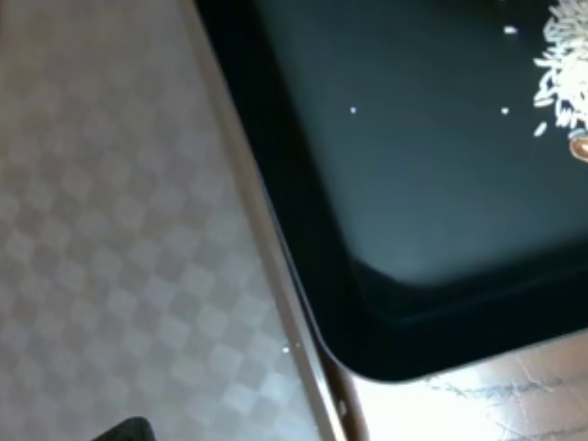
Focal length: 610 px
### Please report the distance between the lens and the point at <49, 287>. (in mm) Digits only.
277

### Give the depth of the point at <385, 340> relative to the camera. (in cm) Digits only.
23.0

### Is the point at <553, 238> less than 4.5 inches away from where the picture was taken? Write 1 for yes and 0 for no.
0

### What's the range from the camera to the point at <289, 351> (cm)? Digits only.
25.4

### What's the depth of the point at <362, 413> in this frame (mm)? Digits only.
251

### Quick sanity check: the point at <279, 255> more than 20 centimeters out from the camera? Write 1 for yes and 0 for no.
1

